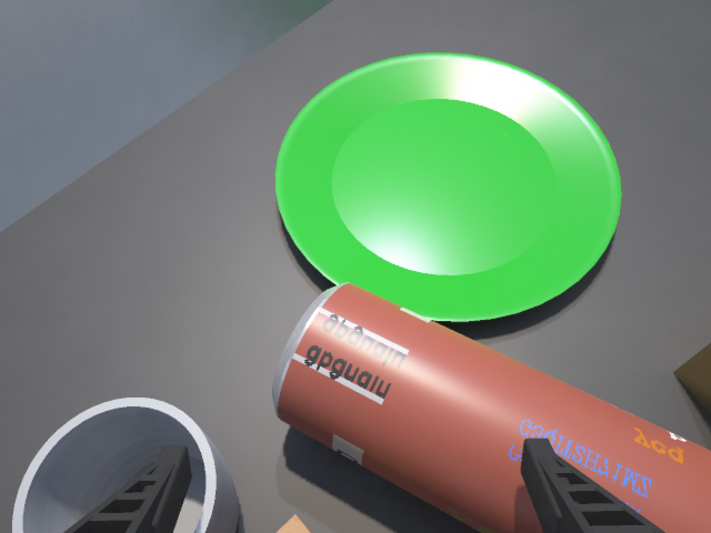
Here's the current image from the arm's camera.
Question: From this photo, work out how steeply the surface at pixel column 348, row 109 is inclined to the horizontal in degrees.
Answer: 19

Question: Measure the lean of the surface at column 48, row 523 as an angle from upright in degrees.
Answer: 2

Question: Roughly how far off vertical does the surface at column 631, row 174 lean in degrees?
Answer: 90

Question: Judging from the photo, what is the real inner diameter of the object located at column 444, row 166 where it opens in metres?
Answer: 0.15

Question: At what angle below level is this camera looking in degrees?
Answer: 59

